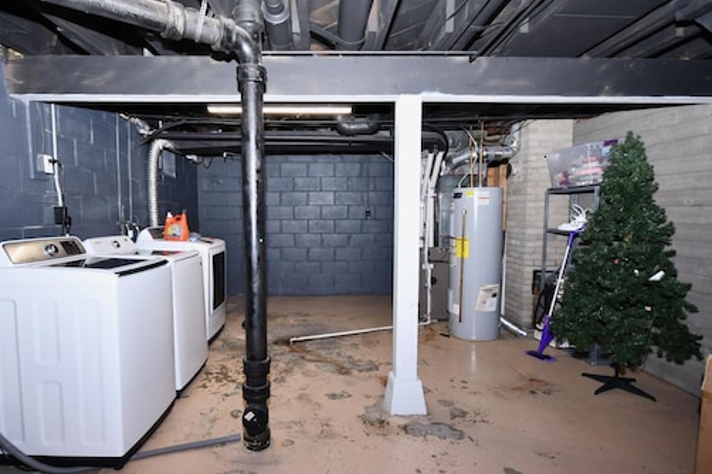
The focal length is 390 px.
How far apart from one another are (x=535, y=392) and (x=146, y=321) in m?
2.80

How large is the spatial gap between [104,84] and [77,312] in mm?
1431

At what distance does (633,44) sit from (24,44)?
12.8 feet

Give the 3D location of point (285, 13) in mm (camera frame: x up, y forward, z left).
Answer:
(1175, 2082, 382)

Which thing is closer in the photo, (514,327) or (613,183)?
(613,183)

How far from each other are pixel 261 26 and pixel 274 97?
0.51m

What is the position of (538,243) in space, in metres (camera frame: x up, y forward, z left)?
(-0.08, 4.50, -1.99)

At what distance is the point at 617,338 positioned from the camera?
3038mm

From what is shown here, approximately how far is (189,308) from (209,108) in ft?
5.55

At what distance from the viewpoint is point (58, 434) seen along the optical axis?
1.85 m

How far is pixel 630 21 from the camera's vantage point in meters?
2.43

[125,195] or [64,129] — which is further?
[125,195]

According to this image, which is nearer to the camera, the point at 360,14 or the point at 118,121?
the point at 360,14

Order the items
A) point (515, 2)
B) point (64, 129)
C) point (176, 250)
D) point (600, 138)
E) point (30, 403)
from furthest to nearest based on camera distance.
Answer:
point (600, 138), point (176, 250), point (64, 129), point (515, 2), point (30, 403)

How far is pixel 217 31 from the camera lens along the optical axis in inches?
74.7

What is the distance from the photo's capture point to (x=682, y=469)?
218 centimetres

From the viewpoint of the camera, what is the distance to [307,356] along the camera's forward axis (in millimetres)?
3663

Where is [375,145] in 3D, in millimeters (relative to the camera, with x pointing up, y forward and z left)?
(1080, 4728, -201)

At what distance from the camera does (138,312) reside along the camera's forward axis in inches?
78.8

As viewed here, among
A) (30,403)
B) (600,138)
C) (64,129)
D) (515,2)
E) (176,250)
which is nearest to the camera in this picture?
(30,403)

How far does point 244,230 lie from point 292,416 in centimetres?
132

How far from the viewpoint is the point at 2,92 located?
221 centimetres

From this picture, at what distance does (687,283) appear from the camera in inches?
125
